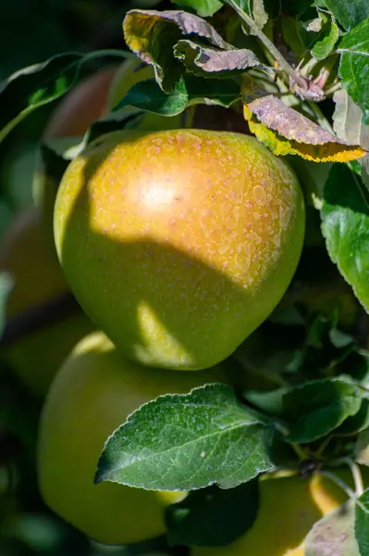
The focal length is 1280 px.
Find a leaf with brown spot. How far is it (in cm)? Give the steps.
Pixel: (164, 39)
Edge pixels: (124, 36), (229, 44)
Span in the image = sqrt((229 - 124)**2 + (44 - 36)**2) = 105 px
Physical span ~ 3.1 cm
Distance from the camera = focal length * physical span / span in the image = 1280 * 3.1 / 105 = 37.8 cm
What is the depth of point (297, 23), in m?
0.399
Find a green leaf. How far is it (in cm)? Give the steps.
Pixel: (188, 442)
Edge pixels: (101, 455), (273, 431)
Span in the image = sqrt((273 - 101)**2 + (455 - 431)**2) = 174 px
Physical span ~ 5.3 cm
Distance from the camera = focal length * physical span / span in the image = 1280 * 5.3 / 174 = 39.0 cm
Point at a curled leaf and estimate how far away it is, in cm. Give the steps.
Pixel: (180, 94)
Edge pixels: (116, 106), (239, 90)
Span in the image = sqrt((239 - 116)**2 + (106 - 90)**2) = 124 px
Physical span ~ 3.8 cm
Distance from the camera = focal length * physical span / span in the image = 1280 * 3.8 / 124 = 39.2 cm
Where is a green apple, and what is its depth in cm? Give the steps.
Pixel: (179, 241)
Edge pixels: (55, 239), (301, 243)
Span in the image = sqrt((301 - 55)**2 + (243 - 239)**2) = 246 px
Physical span ~ 7.5 cm
Distance from the camera = focal length * physical span / span in the image = 1280 * 7.5 / 246 = 39.0 cm
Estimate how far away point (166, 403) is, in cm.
39.7
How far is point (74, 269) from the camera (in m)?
0.406
